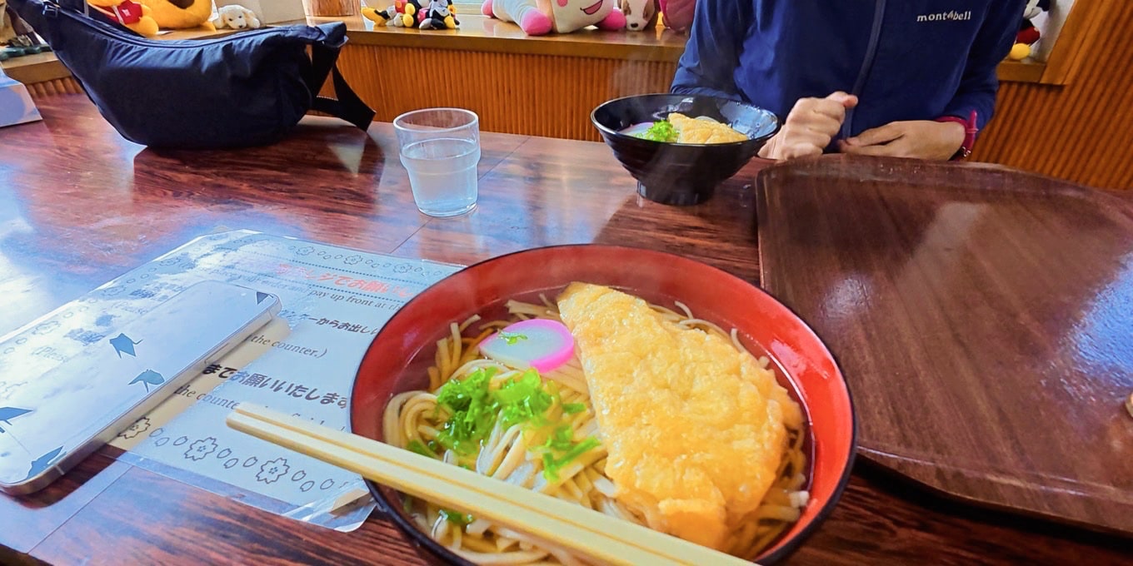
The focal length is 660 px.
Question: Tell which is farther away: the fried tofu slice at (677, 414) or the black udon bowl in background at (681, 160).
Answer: The black udon bowl in background.

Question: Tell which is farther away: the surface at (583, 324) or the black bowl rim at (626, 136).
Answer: The black bowl rim at (626, 136).

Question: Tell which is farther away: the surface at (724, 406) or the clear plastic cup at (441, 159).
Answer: The clear plastic cup at (441, 159).

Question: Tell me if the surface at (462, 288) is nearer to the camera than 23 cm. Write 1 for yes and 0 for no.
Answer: 0

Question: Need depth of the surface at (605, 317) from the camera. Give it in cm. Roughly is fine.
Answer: Approx. 37 cm.

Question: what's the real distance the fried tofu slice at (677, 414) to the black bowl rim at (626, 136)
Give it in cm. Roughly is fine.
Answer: Approx. 28 cm.

